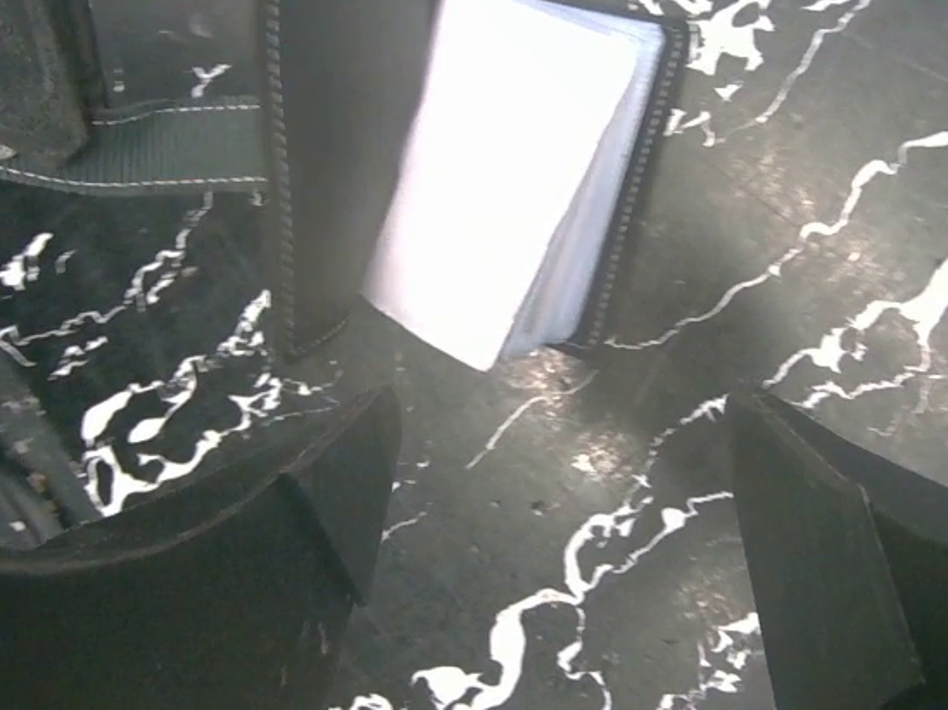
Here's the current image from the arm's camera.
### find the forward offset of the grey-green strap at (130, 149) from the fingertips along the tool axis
0.052 metres ahead.

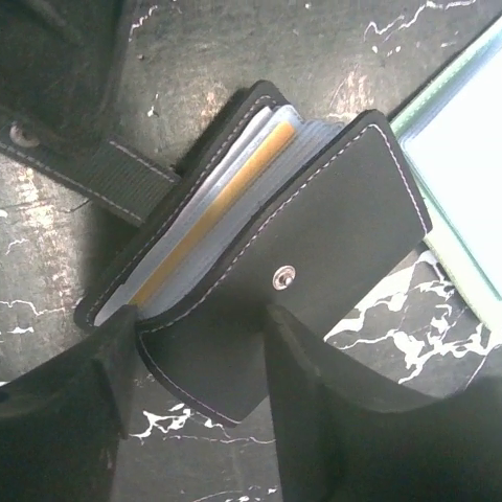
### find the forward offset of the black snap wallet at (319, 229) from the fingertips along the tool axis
0.012 metres ahead.

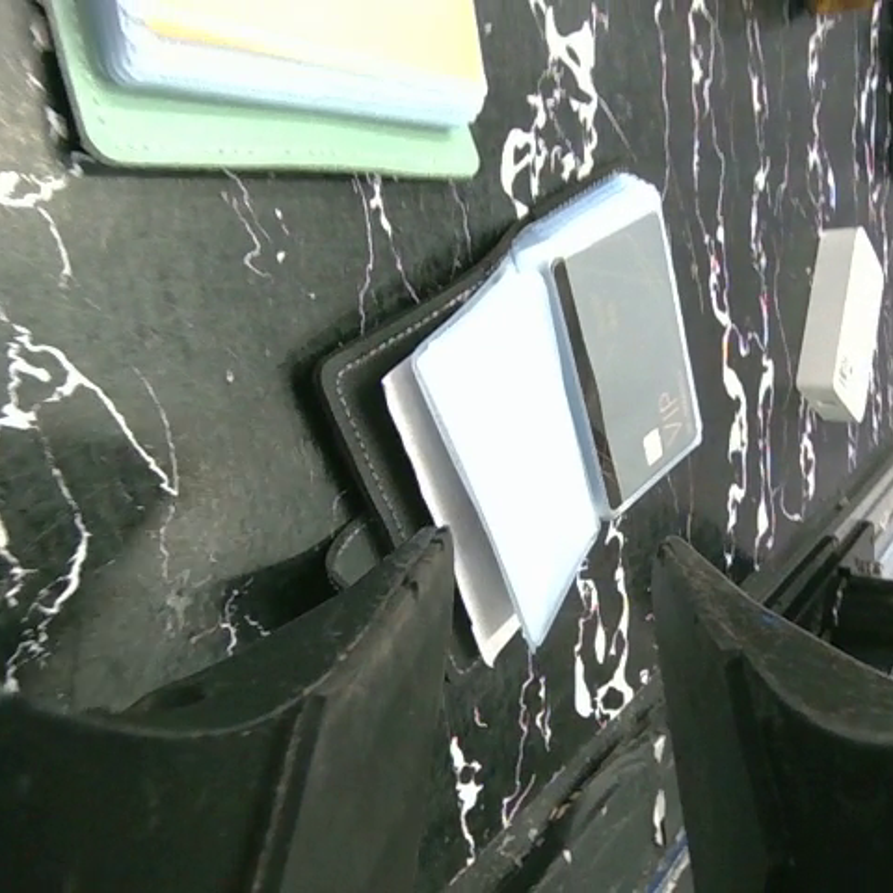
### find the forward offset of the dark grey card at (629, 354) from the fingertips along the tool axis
0.109 metres ahead.

